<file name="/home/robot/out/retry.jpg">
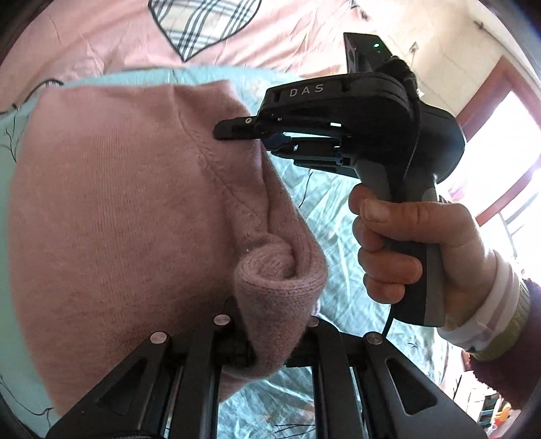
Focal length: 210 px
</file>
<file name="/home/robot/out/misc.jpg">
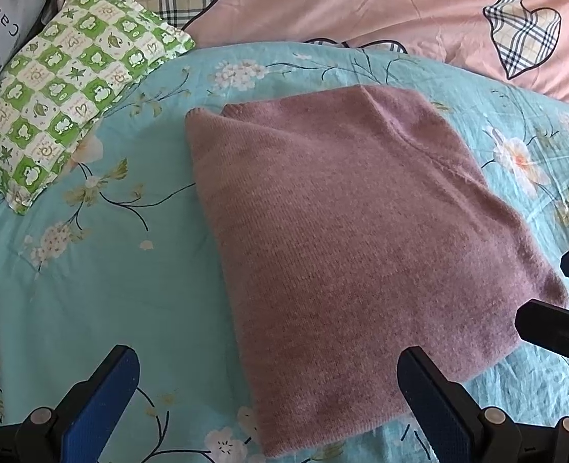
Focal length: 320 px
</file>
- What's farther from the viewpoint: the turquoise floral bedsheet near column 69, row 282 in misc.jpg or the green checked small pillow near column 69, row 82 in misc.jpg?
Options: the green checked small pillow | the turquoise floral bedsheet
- the green checked small pillow
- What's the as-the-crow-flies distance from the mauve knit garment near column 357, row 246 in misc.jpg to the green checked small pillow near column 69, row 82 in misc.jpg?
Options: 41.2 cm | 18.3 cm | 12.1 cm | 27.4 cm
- 41.2 cm
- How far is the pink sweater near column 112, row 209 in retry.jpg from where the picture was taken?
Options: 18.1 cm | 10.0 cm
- 10.0 cm
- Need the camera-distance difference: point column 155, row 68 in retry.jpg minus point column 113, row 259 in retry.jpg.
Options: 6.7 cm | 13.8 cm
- 13.8 cm
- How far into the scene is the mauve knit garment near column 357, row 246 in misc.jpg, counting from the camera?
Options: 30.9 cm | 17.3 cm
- 17.3 cm
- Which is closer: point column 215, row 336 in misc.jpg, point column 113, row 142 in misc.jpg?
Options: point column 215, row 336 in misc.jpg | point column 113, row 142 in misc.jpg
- point column 215, row 336 in misc.jpg
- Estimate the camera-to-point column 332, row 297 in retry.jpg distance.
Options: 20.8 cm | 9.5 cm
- 20.8 cm
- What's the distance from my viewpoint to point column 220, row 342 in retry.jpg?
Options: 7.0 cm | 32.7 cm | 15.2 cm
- 7.0 cm
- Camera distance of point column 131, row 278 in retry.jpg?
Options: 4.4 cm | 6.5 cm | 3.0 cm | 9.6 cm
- 9.6 cm
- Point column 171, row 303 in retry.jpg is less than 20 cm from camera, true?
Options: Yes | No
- Yes
